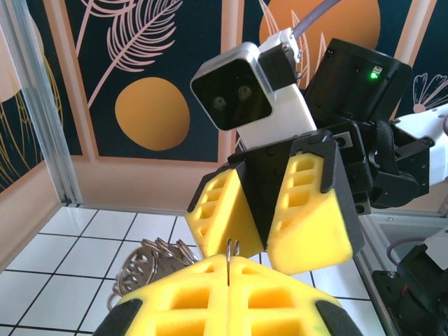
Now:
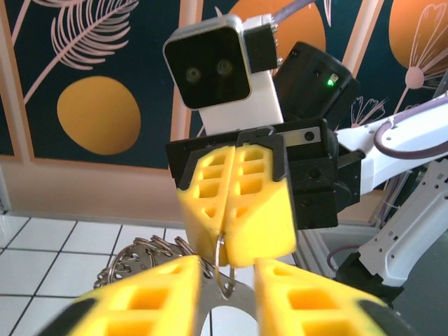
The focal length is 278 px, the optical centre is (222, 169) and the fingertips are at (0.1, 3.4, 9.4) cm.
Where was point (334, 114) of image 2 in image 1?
[386, 104]
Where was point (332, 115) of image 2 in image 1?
[383, 105]
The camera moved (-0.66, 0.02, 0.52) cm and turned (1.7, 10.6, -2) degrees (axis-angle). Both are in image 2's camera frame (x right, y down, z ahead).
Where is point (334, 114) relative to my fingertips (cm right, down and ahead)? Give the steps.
Same point in image 1: (386, 104)
Lens distortion: too large to triangulate
Depth ≈ 23.8 cm
Right of the camera = (x - centre x) × depth / focal length = (334 - 222) × 23.8 / 278 = 9.6 cm
Down from the camera = (y - centre y) × depth / focal length = (114 - 169) × 23.8 / 278 = -4.7 cm
Offset = (right, down, depth) - fingertips = (9.6, -4.7, 23.8) - (0.1, 3.4, 9.4) = (9.5, -8.1, 14.4) cm
Is that point where the fingertips would close? no
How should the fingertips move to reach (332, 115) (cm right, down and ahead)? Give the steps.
Same point in image 1: (383, 105)
Lens distortion: too large to triangulate
Depth ≈ 23.7 cm
Right of the camera = (x - centre x) × depth / focal length = (332 - 222) × 23.7 / 278 = 9.4 cm
Down from the camera = (y - centre y) × depth / focal length = (115 - 169) × 23.7 / 278 = -4.6 cm
Offset = (right, down, depth) - fingertips = (9.4, -4.6, 23.7) - (0.1, 3.4, 9.4) = (9.3, -8.0, 14.3) cm
Is that point where the fingertips would close? no
